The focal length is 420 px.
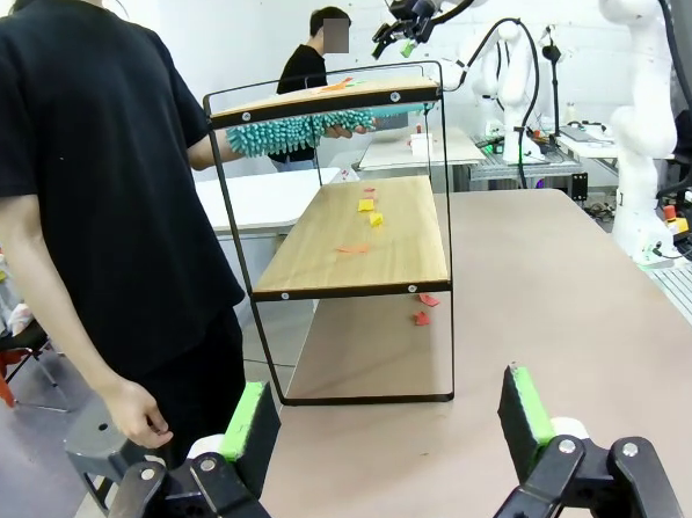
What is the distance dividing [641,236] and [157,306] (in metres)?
1.070

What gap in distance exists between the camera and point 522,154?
190.8 cm

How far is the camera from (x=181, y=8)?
1892 millimetres

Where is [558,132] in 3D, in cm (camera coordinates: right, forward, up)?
(122.7, 214.9, 74.8)

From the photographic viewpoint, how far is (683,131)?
2.569 meters

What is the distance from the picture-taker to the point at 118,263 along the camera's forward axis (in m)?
0.523

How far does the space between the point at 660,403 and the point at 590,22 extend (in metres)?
3.652

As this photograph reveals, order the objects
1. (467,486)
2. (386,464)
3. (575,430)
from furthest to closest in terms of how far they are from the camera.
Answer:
1. (386,464)
2. (467,486)
3. (575,430)

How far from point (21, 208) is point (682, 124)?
401.9cm

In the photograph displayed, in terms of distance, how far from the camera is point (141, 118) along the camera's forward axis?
22.23 inches

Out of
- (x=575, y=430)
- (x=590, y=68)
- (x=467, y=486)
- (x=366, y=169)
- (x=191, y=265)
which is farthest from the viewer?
(x=590, y=68)

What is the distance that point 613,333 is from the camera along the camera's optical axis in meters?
0.499

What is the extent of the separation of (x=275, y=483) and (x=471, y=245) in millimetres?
611

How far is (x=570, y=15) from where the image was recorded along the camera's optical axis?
2.739 m

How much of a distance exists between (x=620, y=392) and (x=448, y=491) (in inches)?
9.64

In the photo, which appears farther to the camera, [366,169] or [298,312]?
[298,312]

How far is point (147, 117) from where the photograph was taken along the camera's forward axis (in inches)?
22.70

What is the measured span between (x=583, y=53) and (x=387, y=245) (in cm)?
354.0

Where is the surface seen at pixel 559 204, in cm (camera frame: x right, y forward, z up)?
(54.7, 97.5, 14.4)

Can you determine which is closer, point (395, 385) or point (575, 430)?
point (575, 430)

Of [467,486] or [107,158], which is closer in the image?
[467,486]

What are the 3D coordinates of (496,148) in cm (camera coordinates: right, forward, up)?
(85.4, 222.6, 63.5)

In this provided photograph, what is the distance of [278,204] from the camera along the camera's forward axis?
1283mm
